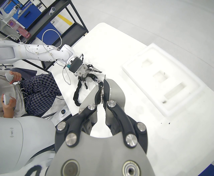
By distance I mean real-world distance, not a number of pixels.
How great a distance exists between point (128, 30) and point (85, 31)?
77.6 cm

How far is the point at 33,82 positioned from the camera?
638mm

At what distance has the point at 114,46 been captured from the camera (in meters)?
0.529

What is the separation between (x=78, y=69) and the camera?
1.454 feet

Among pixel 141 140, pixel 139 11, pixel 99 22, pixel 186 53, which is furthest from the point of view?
pixel 99 22

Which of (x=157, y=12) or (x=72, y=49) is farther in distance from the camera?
(x=157, y=12)

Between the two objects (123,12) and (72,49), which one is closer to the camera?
(72,49)

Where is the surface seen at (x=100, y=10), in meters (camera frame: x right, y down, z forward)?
(-0.069, -1.792, 1.805)

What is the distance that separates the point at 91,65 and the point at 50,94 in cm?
55.1

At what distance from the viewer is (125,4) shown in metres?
1.591

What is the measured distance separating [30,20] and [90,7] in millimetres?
1489

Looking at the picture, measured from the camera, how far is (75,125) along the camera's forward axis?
6.8 cm

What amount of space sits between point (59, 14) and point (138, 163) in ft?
12.726

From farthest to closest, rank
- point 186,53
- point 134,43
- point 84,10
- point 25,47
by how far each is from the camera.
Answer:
point 84,10 → point 186,53 → point 134,43 → point 25,47

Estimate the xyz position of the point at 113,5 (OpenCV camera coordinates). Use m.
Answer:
(0.231, -1.843, 1.710)

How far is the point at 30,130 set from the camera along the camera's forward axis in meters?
0.329

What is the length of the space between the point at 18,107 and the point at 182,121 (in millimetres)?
1108

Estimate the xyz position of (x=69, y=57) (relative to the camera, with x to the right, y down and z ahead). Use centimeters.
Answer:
(-18.8, -15.1, 43.5)

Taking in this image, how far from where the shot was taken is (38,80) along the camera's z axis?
0.611 m

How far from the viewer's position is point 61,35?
119.7 centimetres

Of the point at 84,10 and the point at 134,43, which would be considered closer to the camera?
the point at 134,43

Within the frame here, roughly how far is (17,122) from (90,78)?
0.400 meters

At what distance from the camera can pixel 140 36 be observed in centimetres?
120.8
